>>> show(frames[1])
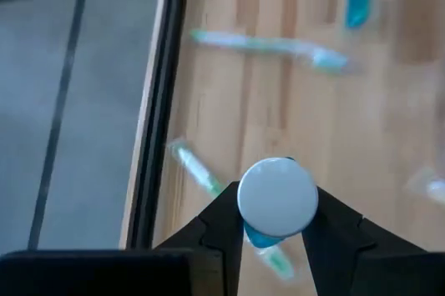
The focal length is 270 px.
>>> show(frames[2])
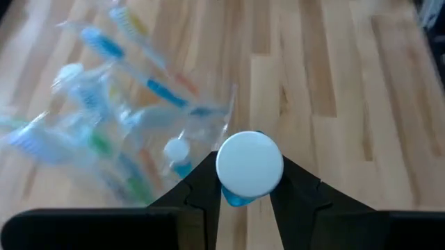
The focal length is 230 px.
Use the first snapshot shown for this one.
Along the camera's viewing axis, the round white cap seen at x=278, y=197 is eight centimetres out.
